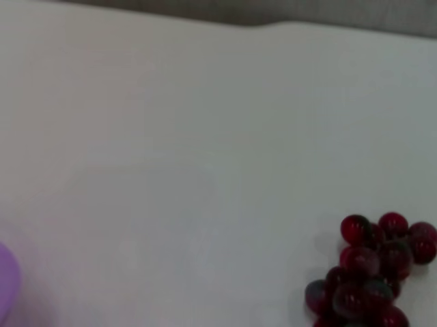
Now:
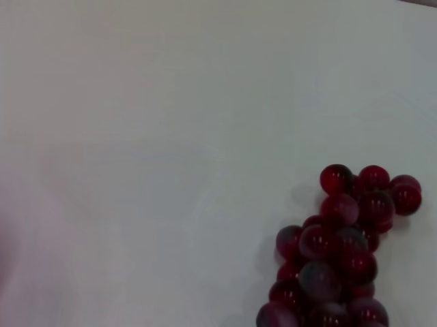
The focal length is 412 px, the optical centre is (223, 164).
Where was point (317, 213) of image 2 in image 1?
[340, 264]
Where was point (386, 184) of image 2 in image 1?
[404, 230]
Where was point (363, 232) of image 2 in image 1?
[385, 280]
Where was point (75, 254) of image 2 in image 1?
[114, 316]
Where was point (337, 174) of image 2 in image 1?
[356, 225]
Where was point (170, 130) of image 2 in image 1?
[193, 185]
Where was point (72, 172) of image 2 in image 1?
[105, 233]
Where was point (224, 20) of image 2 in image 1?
[236, 70]
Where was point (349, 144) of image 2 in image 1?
[364, 189]
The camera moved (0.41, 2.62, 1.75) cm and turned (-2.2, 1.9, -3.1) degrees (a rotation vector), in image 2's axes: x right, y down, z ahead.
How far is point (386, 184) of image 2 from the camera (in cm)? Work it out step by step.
Match in image 1: (404, 230)
Lens distortion: small
With the camera's turn undone = (404, 230) rotated by (2.2, -1.9, 3.1) degrees = (384, 222)
Parallax in y = 222 - 184 = 38 px
Pixels from centre = 222 - 164 = 58 px
Depth = (focal length * move down - pixels from centre * move ahead) / parallax = (412 * 2.62 - 58 * 1.75) / 38 = (1079.44 - 101.5) / 38 = 977.94 / 38 = 25.7 cm
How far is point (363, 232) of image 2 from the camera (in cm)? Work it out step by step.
Match in image 1: (385, 280)
Lens distortion: small
With the camera's turn undone = (385, 280) rotated by (2.2, -1.9, 3.1) degrees = (362, 270)
Parallax in y = 270 - 232 = 38 px
Pixels from centre = 270 - 164 = 106 px
Depth = (focal length * move down - pixels from centre * move ahead) / parallax = (412 * 2.62 - 106 * 1.75) / 38 = (1079.44 - 185.5) / 38 = 893.94 / 38 = 23.5 cm
